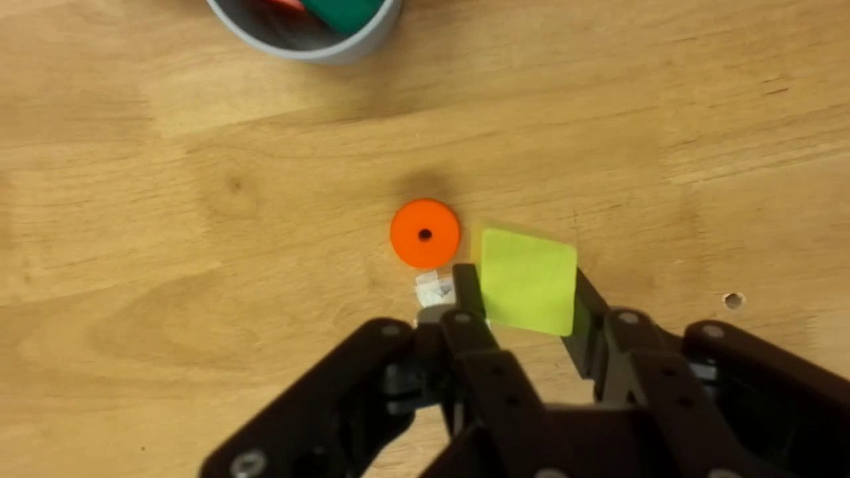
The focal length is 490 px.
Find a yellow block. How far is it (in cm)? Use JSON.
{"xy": [528, 282], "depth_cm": 14.7}
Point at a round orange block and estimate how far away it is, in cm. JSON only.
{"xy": [425, 246], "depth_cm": 26.2}
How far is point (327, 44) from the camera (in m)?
0.252
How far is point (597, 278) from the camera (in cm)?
27.3
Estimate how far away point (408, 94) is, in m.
0.258
